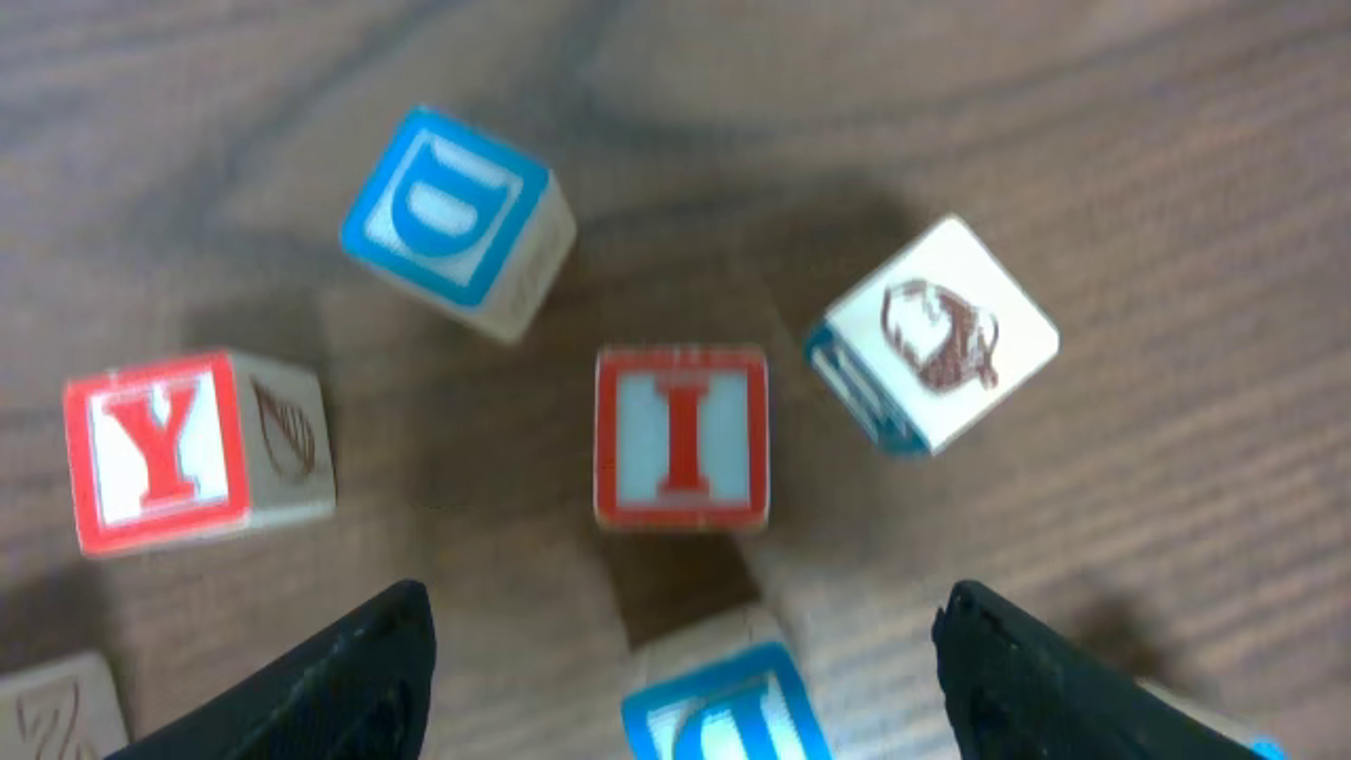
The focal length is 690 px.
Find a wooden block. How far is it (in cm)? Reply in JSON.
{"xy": [64, 725], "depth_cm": 12.8}
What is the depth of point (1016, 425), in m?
0.15
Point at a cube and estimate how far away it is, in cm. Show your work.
Location: (936, 336)
Edges: (872, 274), (986, 410)
Apparent size = √((986 − 872)² + (410 − 274)²) = 177 px
Physical size ≈ 3.0 cm
Depth = focal length × physical size / apparent size = 690 × 3.0 / 177 = 11.7 cm
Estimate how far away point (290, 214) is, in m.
0.15
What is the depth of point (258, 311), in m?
0.15
